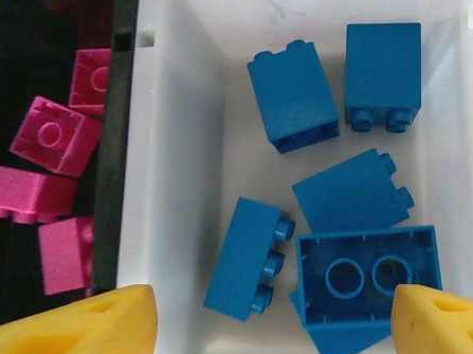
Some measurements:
- Would tapping the blue lego @ (383, 57) from the right move it closer to the middle of the image?
Options: no | yes
- yes
- Which should a helper touch first if told to work through the objects from right to left in this photo, the blue lego @ (383, 57) or the blue plastic brick @ (296, 105)?
Options: the blue lego | the blue plastic brick
- the blue lego
